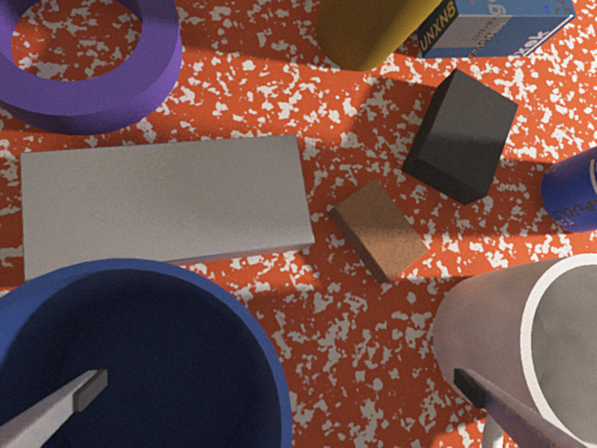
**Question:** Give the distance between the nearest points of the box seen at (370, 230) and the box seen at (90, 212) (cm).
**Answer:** 1.7 cm

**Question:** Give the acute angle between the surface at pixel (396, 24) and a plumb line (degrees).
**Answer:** 7°

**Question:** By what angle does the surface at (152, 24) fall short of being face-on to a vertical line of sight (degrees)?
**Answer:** 0°

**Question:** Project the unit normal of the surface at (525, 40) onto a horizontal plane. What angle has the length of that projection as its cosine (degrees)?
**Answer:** 0°

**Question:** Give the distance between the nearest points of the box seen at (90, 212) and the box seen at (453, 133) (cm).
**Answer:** 7.3 cm

